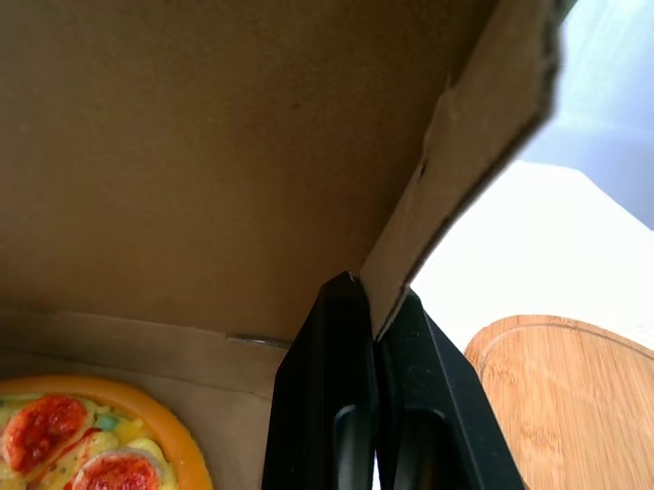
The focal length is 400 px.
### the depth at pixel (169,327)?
Around 19.6 centimetres.

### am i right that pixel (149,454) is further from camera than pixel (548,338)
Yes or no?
No.

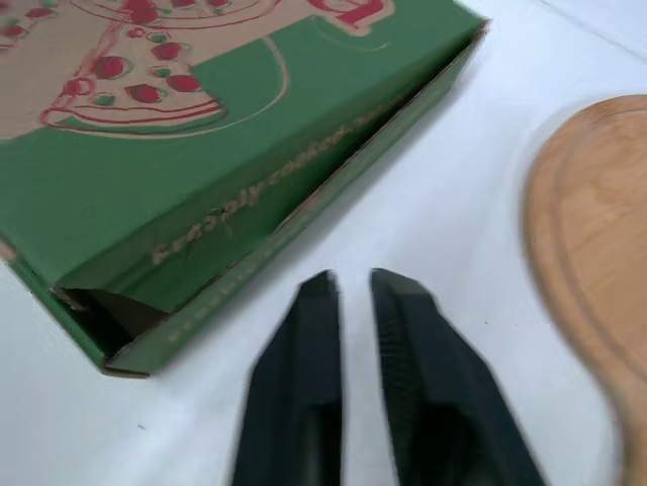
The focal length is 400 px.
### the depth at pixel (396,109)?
Around 16.8 centimetres.

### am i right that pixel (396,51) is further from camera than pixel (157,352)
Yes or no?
Yes.

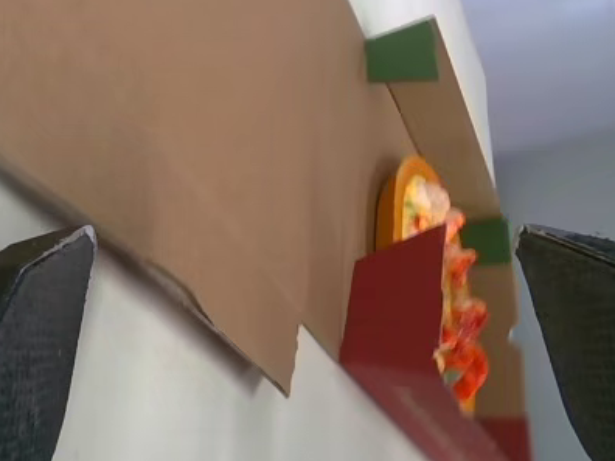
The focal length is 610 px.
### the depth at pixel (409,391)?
Around 25.9 centimetres.

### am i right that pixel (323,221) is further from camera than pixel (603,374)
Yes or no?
Yes.

